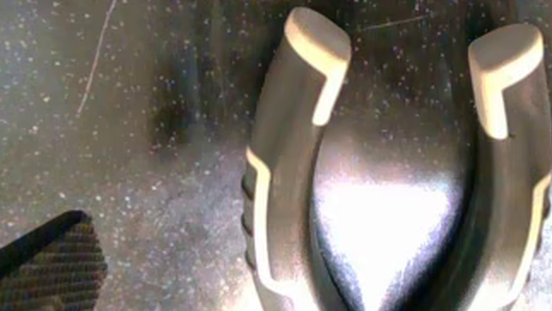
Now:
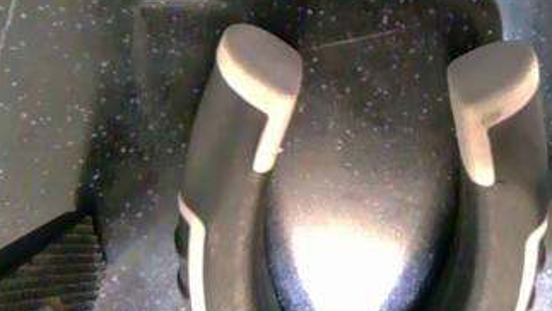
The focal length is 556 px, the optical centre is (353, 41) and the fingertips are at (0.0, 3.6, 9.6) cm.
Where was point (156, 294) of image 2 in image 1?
[216, 245]
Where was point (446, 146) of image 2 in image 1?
[466, 116]
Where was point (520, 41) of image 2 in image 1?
[528, 25]
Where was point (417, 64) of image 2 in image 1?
[443, 45]
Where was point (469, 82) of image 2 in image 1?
[486, 54]
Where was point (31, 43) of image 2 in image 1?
[129, 23]
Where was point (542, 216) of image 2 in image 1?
[548, 168]
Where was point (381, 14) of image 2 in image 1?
[414, 2]
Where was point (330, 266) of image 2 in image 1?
[366, 221]
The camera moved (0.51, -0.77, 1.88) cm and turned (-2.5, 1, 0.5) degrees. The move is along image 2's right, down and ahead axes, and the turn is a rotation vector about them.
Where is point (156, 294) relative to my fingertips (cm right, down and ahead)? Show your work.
In image 1: (216, 245)
Lens distortion: small
With the camera's turn undone = (216, 245) rotated by (2.5, -1, -0.5) degrees = (209, 220)
Parallax in y = 220 - 294 = -74 px
Pixels from centre = 220 - 41 = 179 px
Depth = (focal length · move down - pixels from centre · move ahead) / parallax = (556 · (-0.77) - 179 · 1.88) / (-74) = (-428.12 - 336.52) / (-74) = -764.64 / (-74) = 10.3 cm
Right of the camera = (x - centre x) · depth / focal length = (156 - 353) · 10.3 / 556 = -3.6 cm
Down from the camera = (y - centre y) · depth / focal length = (294 - 41) · 10.3 / 556 = 4.7 cm
Offset = (right, down, depth) - fingertips = (-3.6, 4.7, 10.3) - (0.0, 3.6, 9.6) = (-3.6, 1.1, 0.7) cm
Would closing now pinch that exact spot? maybe
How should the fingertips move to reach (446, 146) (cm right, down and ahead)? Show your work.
In image 1: (466, 116)
Lens distortion: small
With the camera's turn undone = (466, 116) rotated by (2.5, -1, -0.5) degrees = (456, 90)
Parallax in y = 90 - 146 = -56 px
Pixels from centre = 90 - 41 = 49 px
Depth = (focal length · move down - pixels from centre · move ahead) / parallax = (556 · (-0.77) - 49 · 1.88) / (-56) = (-428.12 - 92.12) / (-56) = -520.24 / (-56) = 9.3 cm
Right of the camera = (x - centre x) · depth / focal length = (446 - 353) · 9.3 / 556 = 1.6 cm
Down from the camera = (y - centre y) · depth / focal length = (146 - 41) · 9.3 / 556 = 1.8 cm
Offset = (right, down, depth) - fingertips = (1.6, 1.8, 9.3) - (0.0, 3.6, 9.6) = (1.6, -1.8, -0.3) cm
Would closing now pinch that exact spot? maybe
